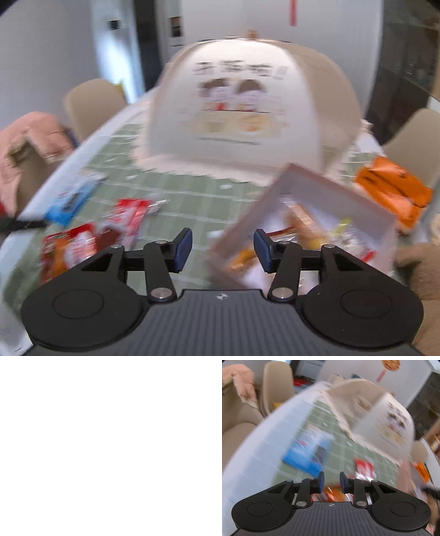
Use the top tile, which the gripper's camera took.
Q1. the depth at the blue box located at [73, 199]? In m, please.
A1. 0.327 m

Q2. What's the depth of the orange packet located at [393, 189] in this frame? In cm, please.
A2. 26.2 cm

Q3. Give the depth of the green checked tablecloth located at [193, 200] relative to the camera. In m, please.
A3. 0.338 m

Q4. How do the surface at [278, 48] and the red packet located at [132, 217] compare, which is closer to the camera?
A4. the red packet located at [132, 217]

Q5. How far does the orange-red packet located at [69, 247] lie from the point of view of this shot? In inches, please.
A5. 9.6 in

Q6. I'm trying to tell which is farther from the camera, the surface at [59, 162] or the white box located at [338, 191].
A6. the surface at [59, 162]

